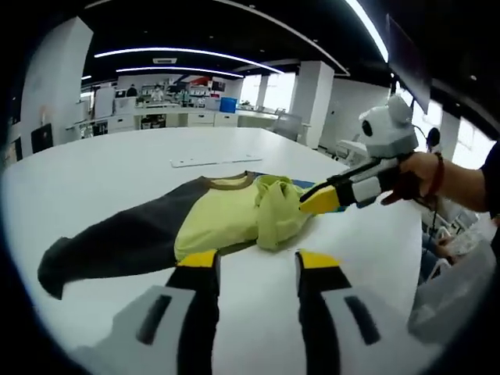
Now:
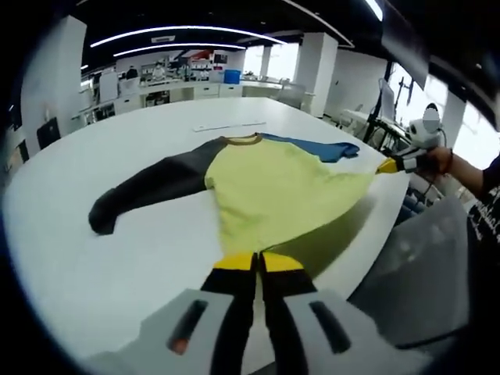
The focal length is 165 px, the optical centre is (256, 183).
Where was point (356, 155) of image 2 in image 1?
hidden
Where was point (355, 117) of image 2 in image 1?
[352, 148]
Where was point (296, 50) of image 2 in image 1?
[293, 80]
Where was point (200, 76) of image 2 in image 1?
[197, 102]
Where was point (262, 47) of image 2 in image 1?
[259, 76]
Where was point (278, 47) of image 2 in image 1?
[275, 76]
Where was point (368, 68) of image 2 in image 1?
[364, 96]
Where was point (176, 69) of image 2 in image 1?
[175, 94]
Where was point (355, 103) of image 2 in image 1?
[352, 133]
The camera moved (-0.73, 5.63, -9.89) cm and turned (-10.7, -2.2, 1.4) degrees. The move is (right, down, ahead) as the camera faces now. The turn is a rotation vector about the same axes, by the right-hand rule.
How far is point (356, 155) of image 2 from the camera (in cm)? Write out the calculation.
Same point in image 1: hidden, so can't triangulate
Depth ≈ 53.8 cm
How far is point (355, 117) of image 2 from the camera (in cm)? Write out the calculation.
Same point in image 1: (352, 148)
Lens distortion: too large to triangulate
Depth ≈ 191.5 cm
